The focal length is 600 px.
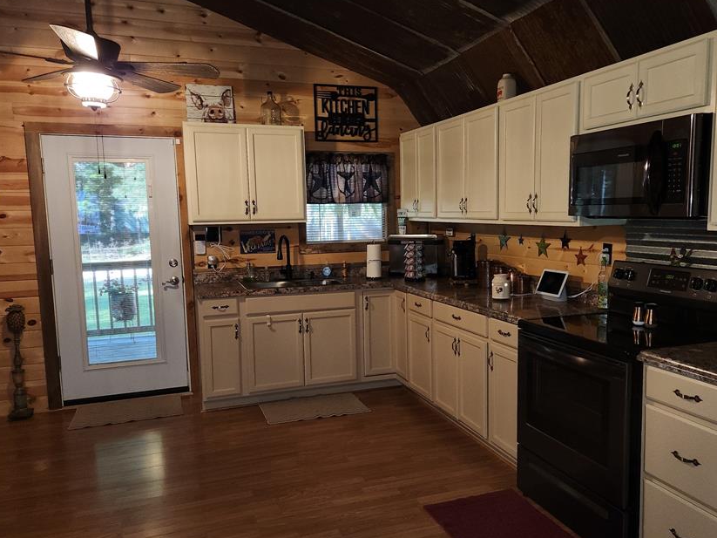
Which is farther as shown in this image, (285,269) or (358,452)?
(285,269)

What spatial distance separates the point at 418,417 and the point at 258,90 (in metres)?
2.89

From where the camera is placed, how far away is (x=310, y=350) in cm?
467

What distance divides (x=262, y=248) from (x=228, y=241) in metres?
0.28

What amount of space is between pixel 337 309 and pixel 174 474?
1735 mm

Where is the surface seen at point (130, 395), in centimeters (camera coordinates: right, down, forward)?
(-183, 102, 488)

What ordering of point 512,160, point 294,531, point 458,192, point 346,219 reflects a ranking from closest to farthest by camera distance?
point 294,531
point 512,160
point 458,192
point 346,219

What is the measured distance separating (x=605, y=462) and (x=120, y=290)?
3.77m

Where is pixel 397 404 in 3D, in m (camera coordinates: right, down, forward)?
(0.30, 1.04, 4.58)

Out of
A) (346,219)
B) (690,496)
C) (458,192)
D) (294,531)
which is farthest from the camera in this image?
(346,219)

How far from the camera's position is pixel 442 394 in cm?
406

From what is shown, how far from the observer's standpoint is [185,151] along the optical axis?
14.9ft

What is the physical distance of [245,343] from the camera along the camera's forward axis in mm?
4515

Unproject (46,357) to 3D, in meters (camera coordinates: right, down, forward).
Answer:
(-2.37, 0.68, 4.64)

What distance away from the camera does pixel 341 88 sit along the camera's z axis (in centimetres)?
517

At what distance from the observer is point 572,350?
2.61 meters

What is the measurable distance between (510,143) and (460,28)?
0.77m

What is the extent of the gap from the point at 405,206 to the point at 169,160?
197cm

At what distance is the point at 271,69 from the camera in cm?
499

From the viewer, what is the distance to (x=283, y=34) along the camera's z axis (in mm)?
4815

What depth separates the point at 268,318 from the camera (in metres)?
4.52

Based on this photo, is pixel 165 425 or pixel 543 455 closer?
pixel 543 455

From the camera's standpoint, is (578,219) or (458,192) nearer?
(578,219)
